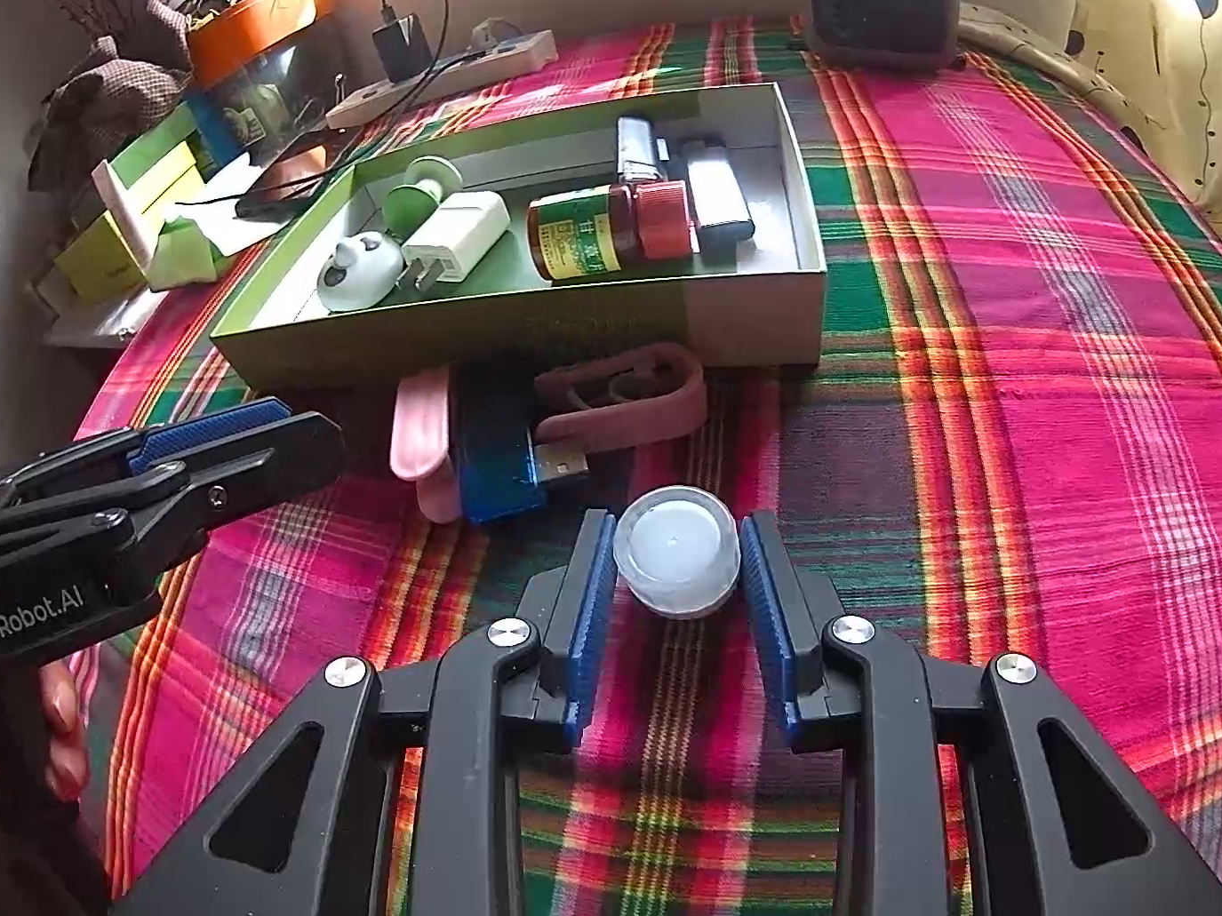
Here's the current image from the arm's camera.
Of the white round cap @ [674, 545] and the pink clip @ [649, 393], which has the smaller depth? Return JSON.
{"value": "white round cap"}
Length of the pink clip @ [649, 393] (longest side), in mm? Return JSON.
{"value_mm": 40}
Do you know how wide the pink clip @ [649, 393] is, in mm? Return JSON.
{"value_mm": 25}
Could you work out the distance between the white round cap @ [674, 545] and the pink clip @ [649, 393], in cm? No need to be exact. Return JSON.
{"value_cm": 5}
